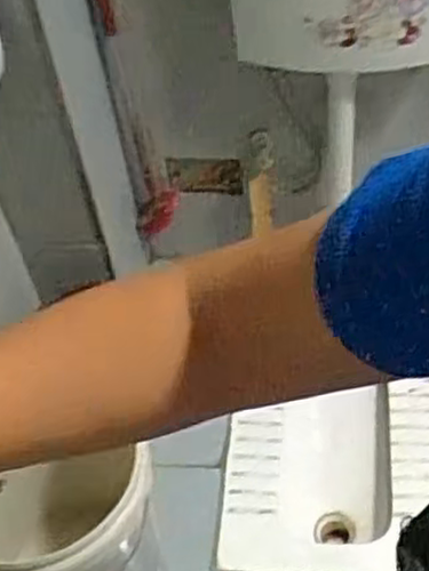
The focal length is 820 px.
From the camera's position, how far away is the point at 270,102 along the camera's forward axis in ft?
5.234

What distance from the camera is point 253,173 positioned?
6.067 ft

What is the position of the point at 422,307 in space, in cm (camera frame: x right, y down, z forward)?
(8.2, 0.9, 31.8)

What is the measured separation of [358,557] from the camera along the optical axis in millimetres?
1448

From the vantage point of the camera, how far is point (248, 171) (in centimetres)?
184.0

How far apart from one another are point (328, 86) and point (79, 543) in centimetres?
92.1

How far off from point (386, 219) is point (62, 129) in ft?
4.308

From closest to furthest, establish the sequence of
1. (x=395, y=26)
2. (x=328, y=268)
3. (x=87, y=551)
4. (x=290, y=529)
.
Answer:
(x=328, y=268)
(x=87, y=551)
(x=395, y=26)
(x=290, y=529)

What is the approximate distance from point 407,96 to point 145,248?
713mm

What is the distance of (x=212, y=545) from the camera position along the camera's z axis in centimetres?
152.5

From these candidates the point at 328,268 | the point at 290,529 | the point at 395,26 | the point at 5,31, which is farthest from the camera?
the point at 290,529

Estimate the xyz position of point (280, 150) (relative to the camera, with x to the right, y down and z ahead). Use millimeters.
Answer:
(139, -279, 1704)

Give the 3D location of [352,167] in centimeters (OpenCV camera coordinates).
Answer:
(29.0, -24.7, 170.8)

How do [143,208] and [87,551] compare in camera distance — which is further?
[143,208]

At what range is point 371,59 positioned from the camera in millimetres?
1461

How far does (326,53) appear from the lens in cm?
146.0

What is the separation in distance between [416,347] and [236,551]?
4.265ft

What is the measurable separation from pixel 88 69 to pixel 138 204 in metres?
0.440

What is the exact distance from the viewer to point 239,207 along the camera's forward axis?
1.957 m

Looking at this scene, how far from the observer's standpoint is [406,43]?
1460 millimetres

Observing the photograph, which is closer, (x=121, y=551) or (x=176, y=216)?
(x=121, y=551)

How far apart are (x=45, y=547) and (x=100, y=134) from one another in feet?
2.623
